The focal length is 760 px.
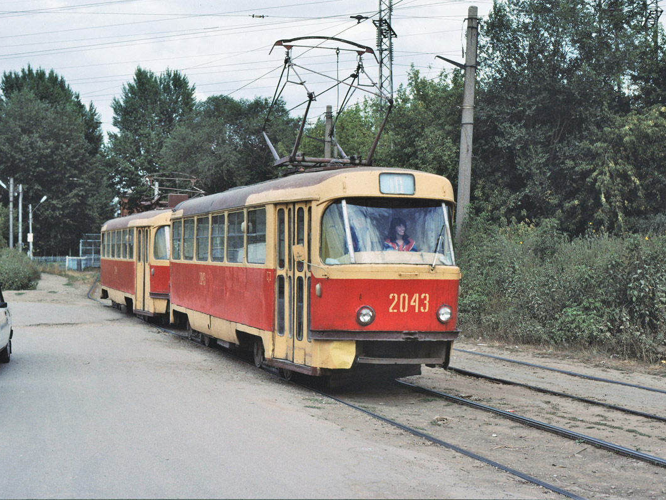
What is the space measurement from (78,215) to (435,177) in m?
60.0

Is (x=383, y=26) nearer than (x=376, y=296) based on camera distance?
No

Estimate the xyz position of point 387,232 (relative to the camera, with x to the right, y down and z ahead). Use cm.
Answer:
(71, -22, 993)

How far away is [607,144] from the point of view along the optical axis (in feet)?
95.6

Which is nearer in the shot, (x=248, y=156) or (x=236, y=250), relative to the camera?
(x=236, y=250)

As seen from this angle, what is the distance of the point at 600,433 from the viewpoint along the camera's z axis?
8.58 m

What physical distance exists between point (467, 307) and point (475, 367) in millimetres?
4896

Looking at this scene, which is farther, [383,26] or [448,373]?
[383,26]

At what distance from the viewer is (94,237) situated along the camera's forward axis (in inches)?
2881

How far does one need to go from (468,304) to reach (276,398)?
9.34 meters

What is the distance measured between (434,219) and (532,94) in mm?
22951

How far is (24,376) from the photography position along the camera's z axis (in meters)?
11.6

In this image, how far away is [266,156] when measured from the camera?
5685 cm

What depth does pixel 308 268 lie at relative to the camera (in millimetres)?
10074

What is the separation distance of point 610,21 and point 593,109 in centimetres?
367

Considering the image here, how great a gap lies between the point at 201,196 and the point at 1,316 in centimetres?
631

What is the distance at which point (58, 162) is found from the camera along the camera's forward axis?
6346 centimetres

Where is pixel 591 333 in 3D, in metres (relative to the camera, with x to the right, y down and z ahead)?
(5.02, 1.62, 14.91)

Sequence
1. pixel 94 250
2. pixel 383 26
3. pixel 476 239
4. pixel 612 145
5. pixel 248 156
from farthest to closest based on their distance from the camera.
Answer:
pixel 94 250 > pixel 248 156 > pixel 383 26 > pixel 612 145 > pixel 476 239

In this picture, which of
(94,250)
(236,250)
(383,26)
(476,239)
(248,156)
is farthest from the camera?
(94,250)

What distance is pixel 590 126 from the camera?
99.9ft

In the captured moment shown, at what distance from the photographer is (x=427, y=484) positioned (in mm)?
6106

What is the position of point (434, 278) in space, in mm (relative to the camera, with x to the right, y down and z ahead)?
(1307, 367, 9888)
